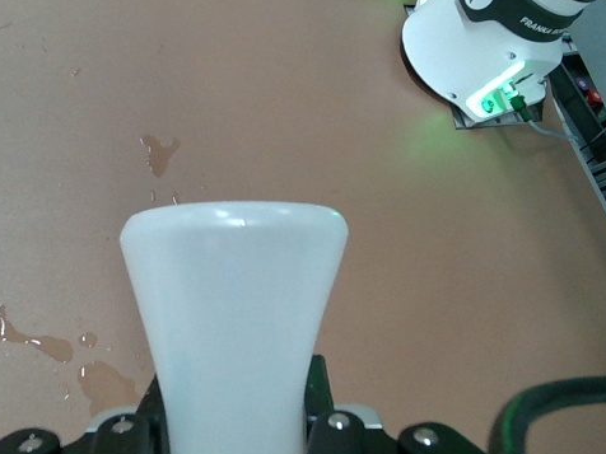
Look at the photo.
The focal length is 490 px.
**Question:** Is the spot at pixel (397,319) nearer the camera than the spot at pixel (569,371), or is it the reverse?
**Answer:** The spot at pixel (397,319).

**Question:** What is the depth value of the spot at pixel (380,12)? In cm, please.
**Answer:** 61.1 centimetres.

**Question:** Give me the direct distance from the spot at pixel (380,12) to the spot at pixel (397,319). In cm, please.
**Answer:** 38.6 centimetres.

